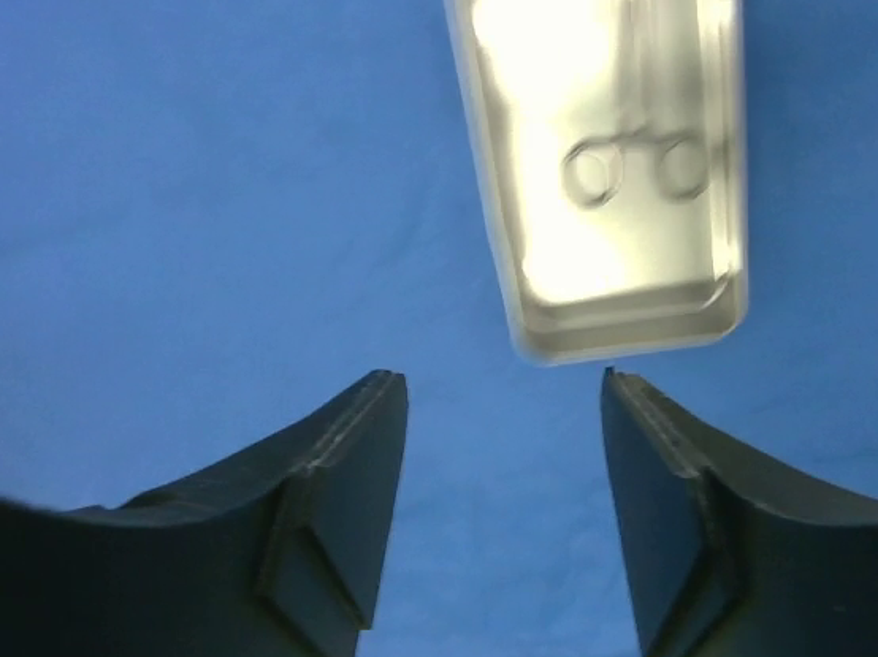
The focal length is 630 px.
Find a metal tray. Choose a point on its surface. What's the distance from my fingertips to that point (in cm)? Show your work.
Where the fingertips would meet: at (491, 377), depth: about 14.9 cm
Metal tray: at (596, 27), depth: about 22.5 cm
Ahead = object depth - fingertip depth = 22.5 - 14.9 = 7.6 cm
Right of the fingertips: about 3.6 cm
Down from the fingertips: about -11.7 cm
Straight-line distance = sqrt(ahead^2 + right^2 + down^2) = sqrt(7.6^2 + 3.6^2 + (-11.7)^2) = 14.4 cm
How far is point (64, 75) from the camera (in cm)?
24.6
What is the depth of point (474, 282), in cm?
26.7
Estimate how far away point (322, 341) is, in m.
0.285
